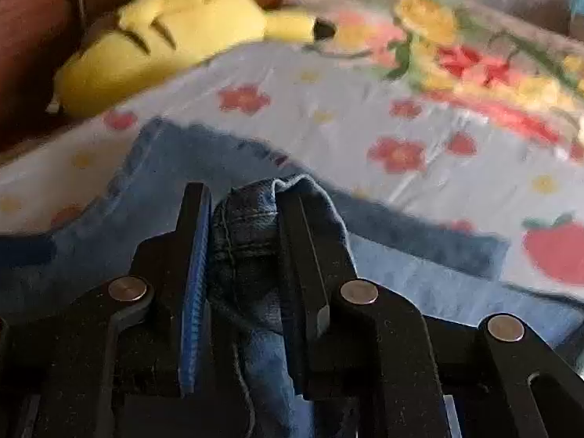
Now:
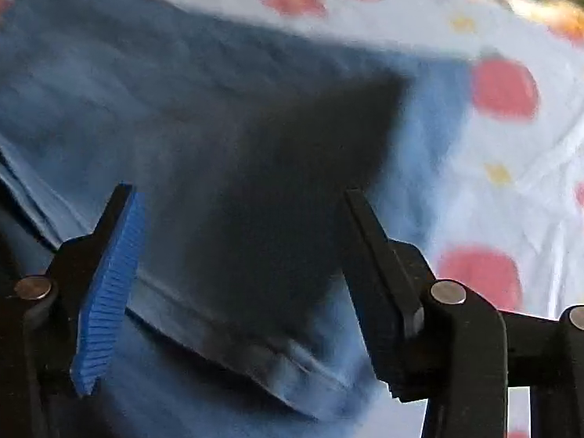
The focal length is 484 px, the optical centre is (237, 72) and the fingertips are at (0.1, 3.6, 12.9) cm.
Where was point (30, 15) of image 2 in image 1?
[158, 159]
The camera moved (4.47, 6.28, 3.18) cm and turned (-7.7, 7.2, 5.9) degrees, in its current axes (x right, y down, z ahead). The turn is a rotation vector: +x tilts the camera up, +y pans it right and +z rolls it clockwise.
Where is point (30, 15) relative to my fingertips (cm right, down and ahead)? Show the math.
In image 1: (158, 159)
Lens distortion: too large to triangulate
Depth ≈ 30.4 cm
Right of the camera ≈ -14.0 cm
Down from the camera ≈ -3.9 cm
From the fingertips = (right, down, depth) − fingertips = (-14.0, -3.9, 30.4) − (0.1, 3.6, 12.9) = (-14.1, -7.5, 17.5) cm
Between the fingers? no
